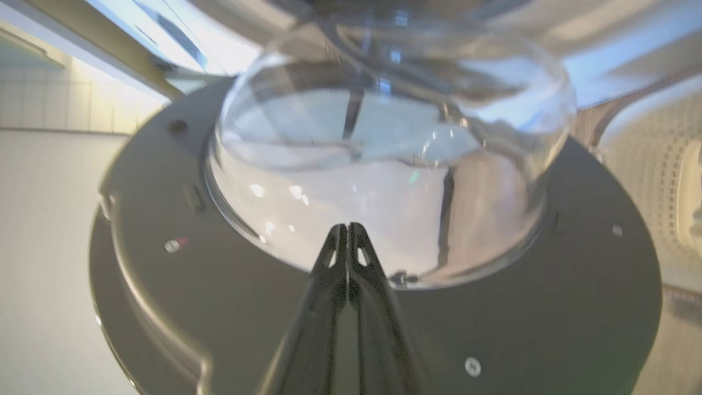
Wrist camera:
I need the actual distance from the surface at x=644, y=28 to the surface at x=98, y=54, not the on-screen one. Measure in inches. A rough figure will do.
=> Approximately 32in.
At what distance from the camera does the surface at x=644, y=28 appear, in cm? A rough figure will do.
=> Approximately 26cm.
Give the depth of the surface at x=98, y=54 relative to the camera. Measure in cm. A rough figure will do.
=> Approximately 49cm.
